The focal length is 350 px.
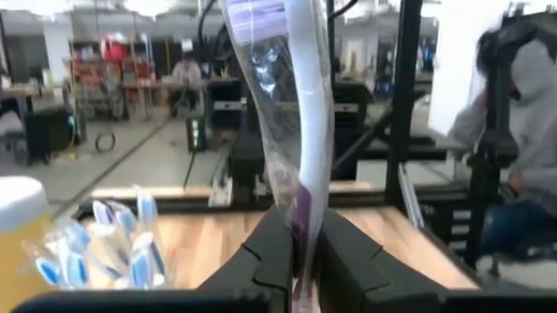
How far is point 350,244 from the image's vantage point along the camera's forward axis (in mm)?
77

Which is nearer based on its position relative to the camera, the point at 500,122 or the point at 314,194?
the point at 314,194

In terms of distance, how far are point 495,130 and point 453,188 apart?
166mm

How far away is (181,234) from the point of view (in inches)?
27.09

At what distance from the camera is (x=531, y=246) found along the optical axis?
1.241m

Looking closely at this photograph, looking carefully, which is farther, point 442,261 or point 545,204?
point 545,204

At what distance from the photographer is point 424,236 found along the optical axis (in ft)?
2.237

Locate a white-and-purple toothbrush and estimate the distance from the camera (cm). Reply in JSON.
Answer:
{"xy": [311, 122], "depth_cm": 8.9}

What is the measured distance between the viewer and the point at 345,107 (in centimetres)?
46.9

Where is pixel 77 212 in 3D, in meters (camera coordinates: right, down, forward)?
(-0.389, 0.109, 0.658)

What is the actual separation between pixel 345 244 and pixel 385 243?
0.628 metres

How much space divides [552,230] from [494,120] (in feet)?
2.452

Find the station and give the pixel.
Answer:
(106,244)

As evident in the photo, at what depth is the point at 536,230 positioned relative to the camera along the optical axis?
124.5cm

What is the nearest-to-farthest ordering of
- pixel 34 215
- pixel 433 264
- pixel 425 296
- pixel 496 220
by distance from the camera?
pixel 425 296, pixel 34 215, pixel 433 264, pixel 496 220

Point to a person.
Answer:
(545, 122)

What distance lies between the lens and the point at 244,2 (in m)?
0.090

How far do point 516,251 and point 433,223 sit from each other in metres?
0.655

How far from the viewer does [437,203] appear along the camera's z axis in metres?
0.821

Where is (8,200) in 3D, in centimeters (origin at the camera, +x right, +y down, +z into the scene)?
(-26.6, 4.4, 33.1)
